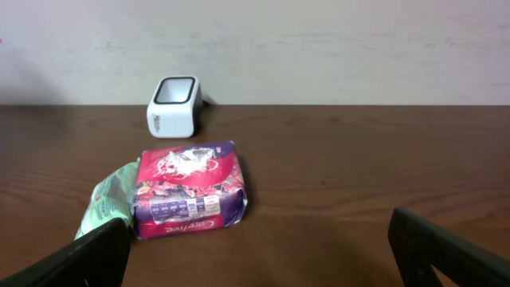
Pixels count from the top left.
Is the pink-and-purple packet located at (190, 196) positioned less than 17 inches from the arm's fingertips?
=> yes
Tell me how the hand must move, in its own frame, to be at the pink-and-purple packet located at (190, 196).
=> left by 2.7 inches, then down by 3.9 inches, then forward by 6.3 inches
